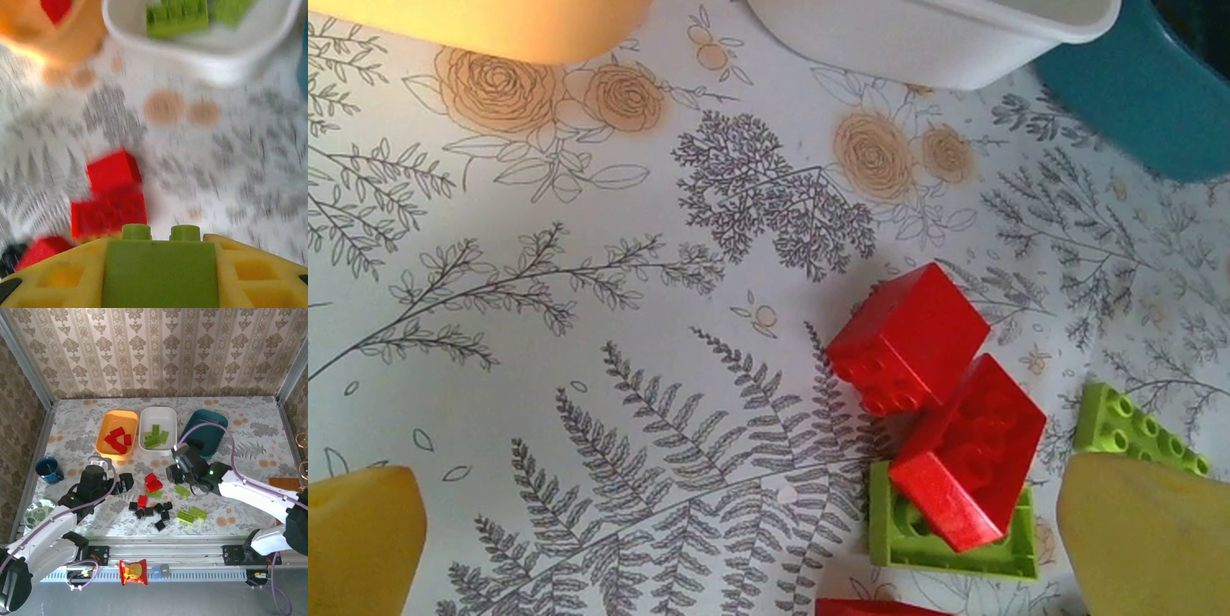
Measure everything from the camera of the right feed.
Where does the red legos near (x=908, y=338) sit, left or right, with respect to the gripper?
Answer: From what I can see, right.
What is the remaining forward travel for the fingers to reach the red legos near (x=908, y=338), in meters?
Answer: I'd say 0.103 meters.
